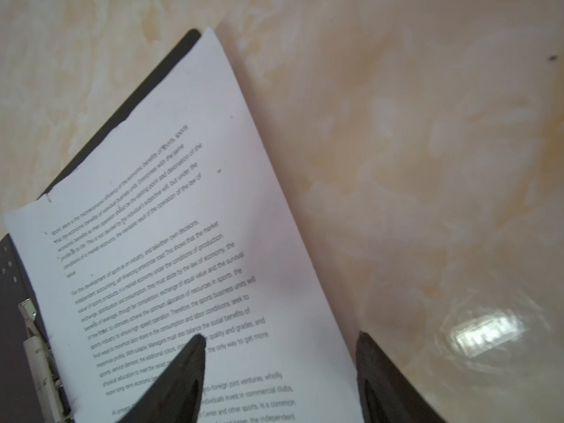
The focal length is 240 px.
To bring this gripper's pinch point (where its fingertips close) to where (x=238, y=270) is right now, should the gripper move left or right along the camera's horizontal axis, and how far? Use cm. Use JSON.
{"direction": "left", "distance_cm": 2.1}

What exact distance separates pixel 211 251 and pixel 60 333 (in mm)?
168

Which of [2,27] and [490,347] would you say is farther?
[2,27]

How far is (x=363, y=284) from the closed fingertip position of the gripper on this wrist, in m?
0.047

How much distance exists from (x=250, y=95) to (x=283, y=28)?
33 mm

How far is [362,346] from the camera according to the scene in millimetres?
86

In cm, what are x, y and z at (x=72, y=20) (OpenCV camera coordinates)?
(-15.8, -13.5, 17.6)

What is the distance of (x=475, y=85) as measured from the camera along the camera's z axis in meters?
0.091

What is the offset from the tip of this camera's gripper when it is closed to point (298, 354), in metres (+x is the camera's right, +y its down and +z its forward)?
(0.011, 0.017, 0.026)

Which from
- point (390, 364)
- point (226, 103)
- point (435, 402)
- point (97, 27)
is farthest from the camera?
point (97, 27)

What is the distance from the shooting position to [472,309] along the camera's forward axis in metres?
0.094

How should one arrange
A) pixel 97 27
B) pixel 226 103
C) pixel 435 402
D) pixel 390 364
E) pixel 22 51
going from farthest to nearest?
pixel 22 51 → pixel 97 27 → pixel 226 103 → pixel 435 402 → pixel 390 364

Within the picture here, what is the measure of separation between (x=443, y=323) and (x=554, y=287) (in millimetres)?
37

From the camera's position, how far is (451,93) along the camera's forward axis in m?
0.093

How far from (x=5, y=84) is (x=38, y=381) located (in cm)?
25.3

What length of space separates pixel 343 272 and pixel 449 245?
0.143 ft

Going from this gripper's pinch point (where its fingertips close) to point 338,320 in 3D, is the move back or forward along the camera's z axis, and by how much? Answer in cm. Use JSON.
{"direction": "forward", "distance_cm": 1.9}

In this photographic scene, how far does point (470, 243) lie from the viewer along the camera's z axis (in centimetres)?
9.3

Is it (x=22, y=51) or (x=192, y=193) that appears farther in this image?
(x=22, y=51)

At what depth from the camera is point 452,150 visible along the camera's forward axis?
9.4cm

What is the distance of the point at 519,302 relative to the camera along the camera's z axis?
0.089m

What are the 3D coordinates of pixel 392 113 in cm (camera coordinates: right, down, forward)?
(4.7, -3.9, 10.1)

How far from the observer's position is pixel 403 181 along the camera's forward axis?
0.331ft

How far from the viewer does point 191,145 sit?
0.137m

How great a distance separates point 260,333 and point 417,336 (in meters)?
0.075

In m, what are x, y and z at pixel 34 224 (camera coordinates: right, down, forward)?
(-0.212, 0.010, 0.198)

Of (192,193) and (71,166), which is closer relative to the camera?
(192,193)
